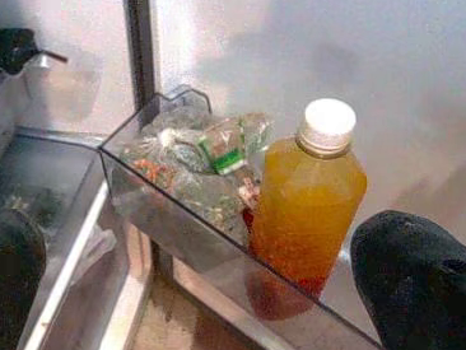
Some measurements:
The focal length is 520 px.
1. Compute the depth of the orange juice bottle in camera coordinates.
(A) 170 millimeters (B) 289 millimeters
(B)
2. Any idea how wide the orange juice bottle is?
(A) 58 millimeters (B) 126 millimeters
(A)
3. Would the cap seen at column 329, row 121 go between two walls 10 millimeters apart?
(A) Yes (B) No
(B)
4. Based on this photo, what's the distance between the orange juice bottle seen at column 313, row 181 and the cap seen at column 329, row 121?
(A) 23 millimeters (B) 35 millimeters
(B)
